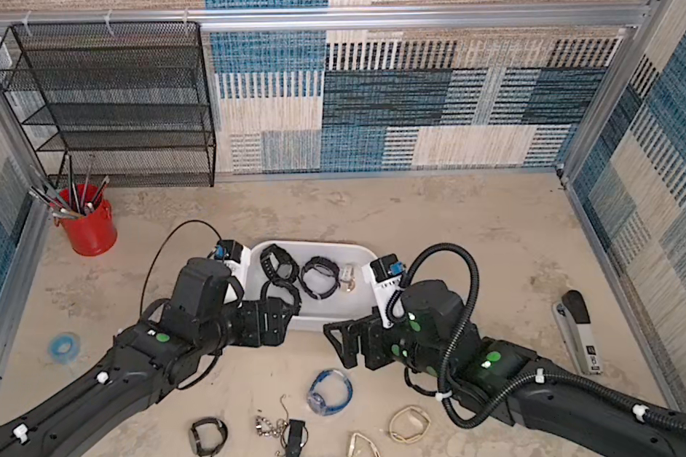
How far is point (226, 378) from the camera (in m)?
0.944
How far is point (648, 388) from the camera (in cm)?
92.8
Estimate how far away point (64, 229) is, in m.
1.062
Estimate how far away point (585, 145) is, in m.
1.201
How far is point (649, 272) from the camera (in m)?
1.014
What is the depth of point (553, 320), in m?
0.998
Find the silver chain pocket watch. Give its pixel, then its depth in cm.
(263, 427), 87.7 cm
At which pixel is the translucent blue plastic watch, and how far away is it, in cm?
(330, 392), 92.0 cm
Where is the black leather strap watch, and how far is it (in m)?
(297, 435), 0.877 m
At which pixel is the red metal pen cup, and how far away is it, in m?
(92, 232), 1.102 m
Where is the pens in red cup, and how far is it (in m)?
(76, 206), 1.070 m
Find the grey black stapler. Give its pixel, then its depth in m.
(572, 312), 0.965 m
